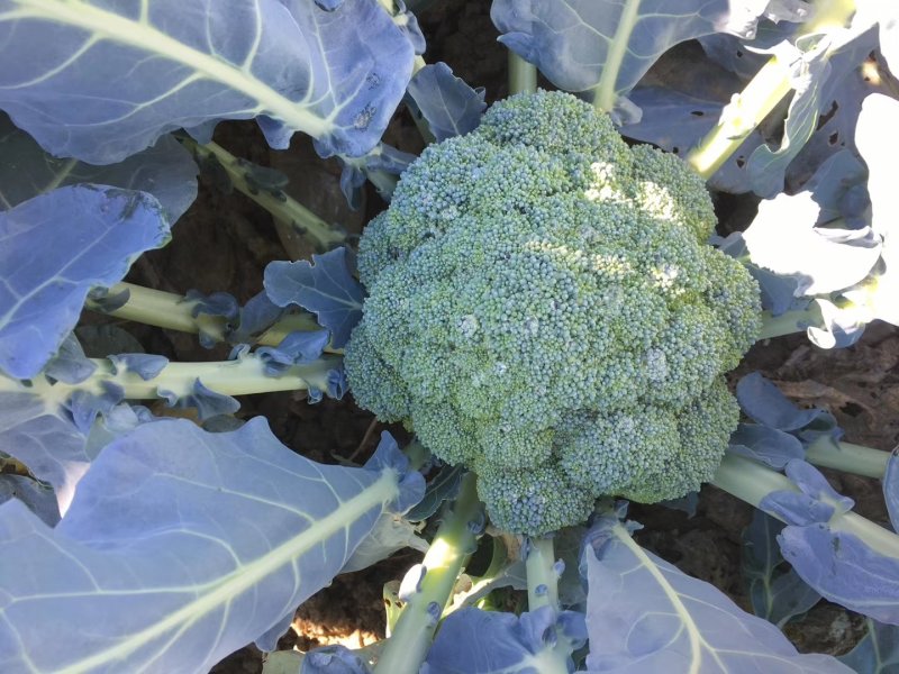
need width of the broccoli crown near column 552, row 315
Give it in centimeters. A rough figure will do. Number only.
16
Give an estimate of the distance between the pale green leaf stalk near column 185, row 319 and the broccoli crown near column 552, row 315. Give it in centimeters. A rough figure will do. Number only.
16
